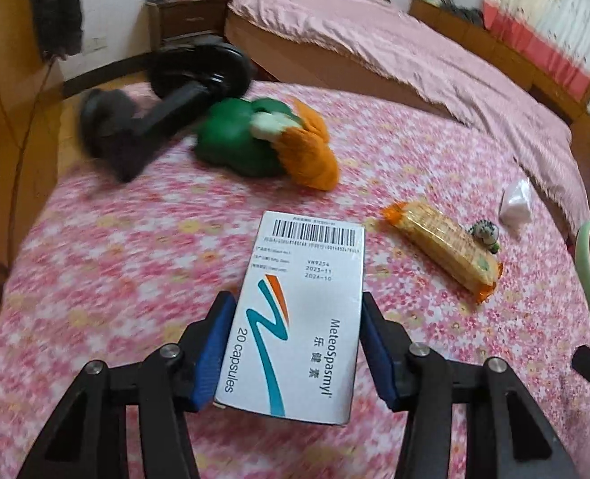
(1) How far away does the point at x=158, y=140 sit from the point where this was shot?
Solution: About 17.9 cm.
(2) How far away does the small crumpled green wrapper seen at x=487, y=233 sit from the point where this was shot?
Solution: About 16.7 cm.
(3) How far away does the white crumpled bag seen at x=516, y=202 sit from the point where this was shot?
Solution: About 21.1 cm.
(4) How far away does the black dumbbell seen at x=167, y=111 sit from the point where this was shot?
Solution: About 17.3 cm.
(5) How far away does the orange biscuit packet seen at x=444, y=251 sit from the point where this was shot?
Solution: About 16.7 cm.
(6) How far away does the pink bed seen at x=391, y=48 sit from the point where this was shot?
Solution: About 79.0 cm.
